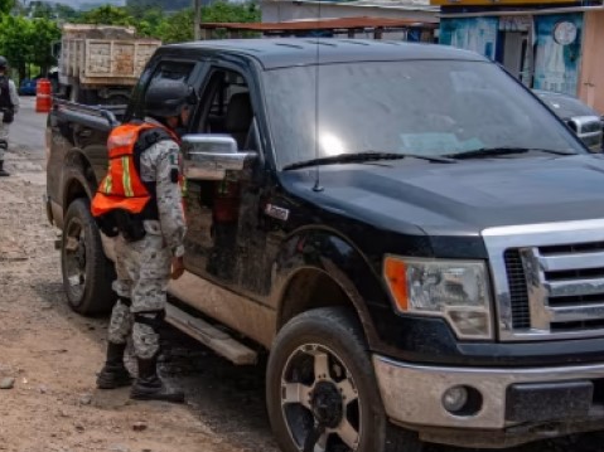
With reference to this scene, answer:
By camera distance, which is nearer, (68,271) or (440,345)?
(440,345)

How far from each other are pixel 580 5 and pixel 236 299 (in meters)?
26.9

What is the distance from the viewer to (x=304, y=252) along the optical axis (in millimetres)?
4763

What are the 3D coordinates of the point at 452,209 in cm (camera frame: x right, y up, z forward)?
(58, 6, 437)

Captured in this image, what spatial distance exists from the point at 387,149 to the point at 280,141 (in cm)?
51

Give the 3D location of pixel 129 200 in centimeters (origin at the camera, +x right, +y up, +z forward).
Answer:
(-86, 13, 544)

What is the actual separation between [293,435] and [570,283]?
4.58 feet

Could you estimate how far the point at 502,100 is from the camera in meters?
5.81

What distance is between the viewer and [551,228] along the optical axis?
420cm

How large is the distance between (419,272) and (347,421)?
0.78m

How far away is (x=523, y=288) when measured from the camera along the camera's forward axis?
13.6 feet

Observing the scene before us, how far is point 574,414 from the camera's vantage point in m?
4.18

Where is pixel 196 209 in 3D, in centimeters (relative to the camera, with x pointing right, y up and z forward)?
(-56, 9, 581)

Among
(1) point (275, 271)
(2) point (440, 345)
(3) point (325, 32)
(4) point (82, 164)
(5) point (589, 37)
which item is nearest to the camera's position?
(2) point (440, 345)

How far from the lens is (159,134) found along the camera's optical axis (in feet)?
17.6

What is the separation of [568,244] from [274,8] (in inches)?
2100

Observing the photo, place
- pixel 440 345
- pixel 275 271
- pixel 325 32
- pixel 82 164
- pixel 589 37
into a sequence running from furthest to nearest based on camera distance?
pixel 325 32 > pixel 589 37 > pixel 82 164 > pixel 275 271 > pixel 440 345

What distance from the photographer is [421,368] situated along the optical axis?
4162 mm

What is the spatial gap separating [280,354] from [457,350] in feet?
3.14

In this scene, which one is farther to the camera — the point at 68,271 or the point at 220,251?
the point at 68,271

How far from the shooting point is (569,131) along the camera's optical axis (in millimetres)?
5816

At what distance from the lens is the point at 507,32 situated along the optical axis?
3280 centimetres

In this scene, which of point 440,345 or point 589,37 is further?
point 589,37
